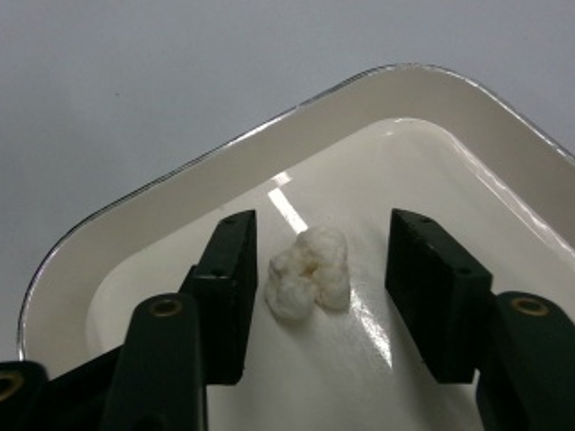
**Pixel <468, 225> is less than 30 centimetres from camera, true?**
Yes

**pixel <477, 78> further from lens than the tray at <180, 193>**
Yes

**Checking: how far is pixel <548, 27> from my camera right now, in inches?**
6.0 inches

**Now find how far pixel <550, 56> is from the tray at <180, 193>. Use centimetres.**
14.5 centimetres

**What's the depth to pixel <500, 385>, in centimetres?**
6.0 centimetres

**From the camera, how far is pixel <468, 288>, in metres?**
0.066 metres

